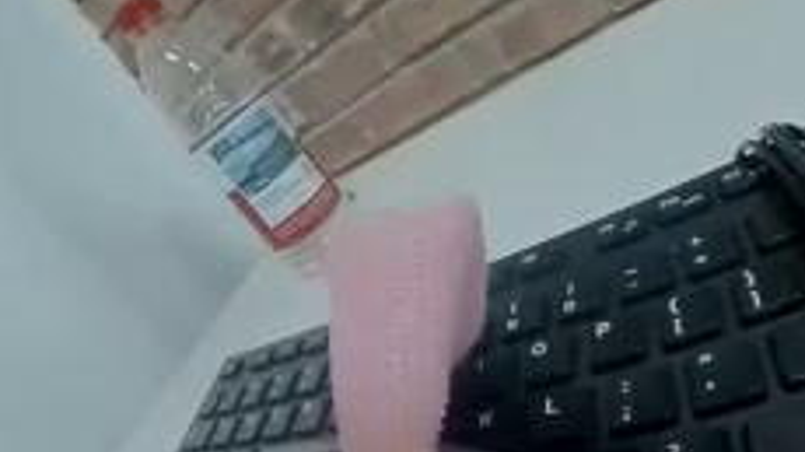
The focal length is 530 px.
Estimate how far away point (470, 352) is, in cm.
16.0
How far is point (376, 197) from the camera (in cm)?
44.7
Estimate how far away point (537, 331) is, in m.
0.149
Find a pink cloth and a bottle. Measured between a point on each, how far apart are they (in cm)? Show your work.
Pink cloth: pixel (404, 271), depth ~ 10.0 cm
Bottle: pixel (201, 85), depth ~ 32.2 cm
Gap across the image ~ 14.6 cm
Depth gap = 32.2 - 10.0 = 22.2 cm
Distance = sqrt(gap across the image**2 + depth gap**2) = sqrt(14.6**2 + 22.2**2) = 26.6 cm
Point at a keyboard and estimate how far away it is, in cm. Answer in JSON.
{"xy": [684, 352], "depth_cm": 11.0}
